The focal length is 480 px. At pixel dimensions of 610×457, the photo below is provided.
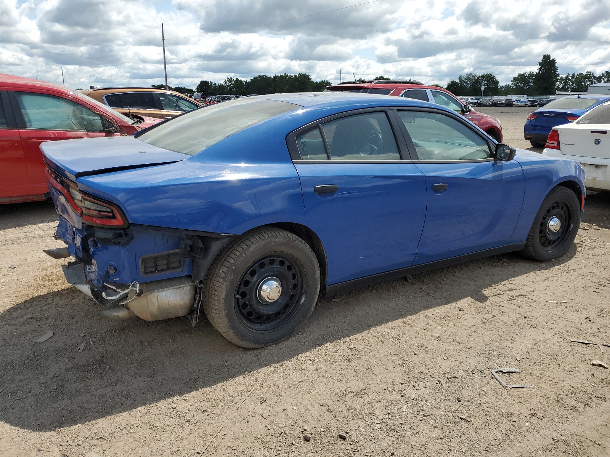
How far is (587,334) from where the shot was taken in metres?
3.49

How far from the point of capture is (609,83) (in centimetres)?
4597

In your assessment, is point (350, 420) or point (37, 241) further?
point (37, 241)

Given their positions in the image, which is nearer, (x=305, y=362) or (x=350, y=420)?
(x=350, y=420)

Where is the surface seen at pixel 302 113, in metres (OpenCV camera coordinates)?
(-0.02, -0.79, 3.28)

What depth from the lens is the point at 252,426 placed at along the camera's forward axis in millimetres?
2512

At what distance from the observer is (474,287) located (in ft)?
13.8

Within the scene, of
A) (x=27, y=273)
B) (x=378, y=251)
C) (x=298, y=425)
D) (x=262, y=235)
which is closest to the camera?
(x=298, y=425)

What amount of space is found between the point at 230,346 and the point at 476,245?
2299 millimetres

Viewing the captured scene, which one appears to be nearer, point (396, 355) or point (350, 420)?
point (350, 420)

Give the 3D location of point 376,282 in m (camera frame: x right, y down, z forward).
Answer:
(0.55, 0.41, 3.68)

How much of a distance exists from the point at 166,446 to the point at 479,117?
10765 mm

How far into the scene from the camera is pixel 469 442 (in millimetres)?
2426

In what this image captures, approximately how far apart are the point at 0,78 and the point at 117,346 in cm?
502

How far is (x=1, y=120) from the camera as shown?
6.10m

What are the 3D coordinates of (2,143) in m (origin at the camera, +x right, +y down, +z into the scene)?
(-3.78, -1.07, 6.01)

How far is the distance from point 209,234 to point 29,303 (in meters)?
1.91

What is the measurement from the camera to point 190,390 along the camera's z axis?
278 centimetres

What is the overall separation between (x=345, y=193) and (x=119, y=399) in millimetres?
1866

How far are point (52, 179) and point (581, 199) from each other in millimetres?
4897

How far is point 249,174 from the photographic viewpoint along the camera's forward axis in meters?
2.91

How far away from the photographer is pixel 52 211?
664 cm

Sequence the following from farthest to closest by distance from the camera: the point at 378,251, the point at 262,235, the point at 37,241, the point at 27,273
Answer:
1. the point at 37,241
2. the point at 27,273
3. the point at 378,251
4. the point at 262,235
